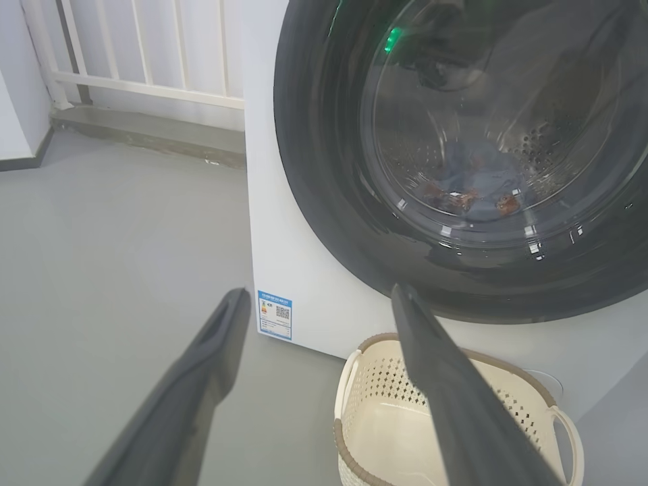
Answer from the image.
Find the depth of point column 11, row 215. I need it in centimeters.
Approximately 99.2 centimeters.
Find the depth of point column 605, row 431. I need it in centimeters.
Approximately 54.1 centimeters.
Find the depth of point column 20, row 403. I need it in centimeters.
Approximately 51.8 centimeters.
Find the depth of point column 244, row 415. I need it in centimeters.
Approximately 53.4 centimeters.
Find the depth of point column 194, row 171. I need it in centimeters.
Approximately 133.9 centimeters.
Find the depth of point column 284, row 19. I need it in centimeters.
Approximately 33.6 centimeters.
